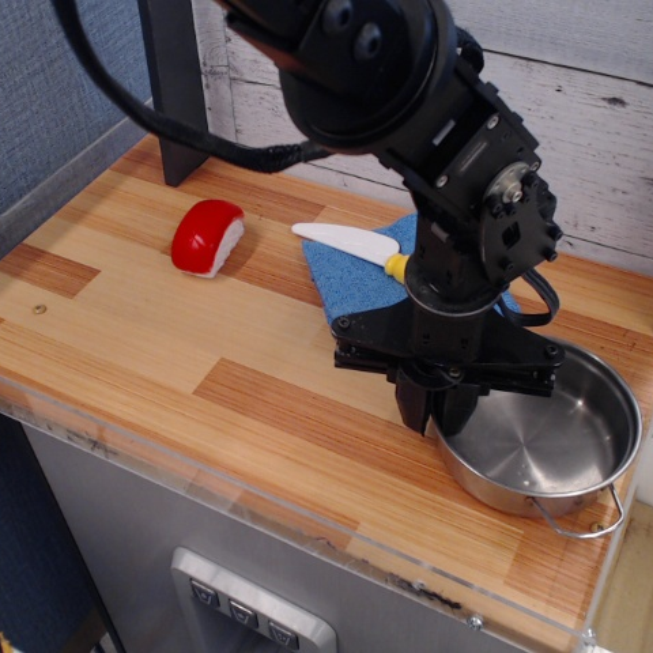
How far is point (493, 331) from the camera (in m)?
0.370
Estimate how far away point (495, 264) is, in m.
0.296
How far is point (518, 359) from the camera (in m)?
0.361
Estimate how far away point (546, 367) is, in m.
0.367
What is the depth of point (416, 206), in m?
0.317
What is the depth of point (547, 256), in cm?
31.9
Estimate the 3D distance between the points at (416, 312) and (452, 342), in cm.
2.3
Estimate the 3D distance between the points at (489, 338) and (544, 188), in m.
0.081
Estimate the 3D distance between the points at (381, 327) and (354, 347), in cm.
2.2
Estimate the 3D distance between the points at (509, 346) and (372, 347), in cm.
6.1
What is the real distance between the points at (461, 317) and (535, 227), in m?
0.047
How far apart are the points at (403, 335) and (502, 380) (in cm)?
5.1
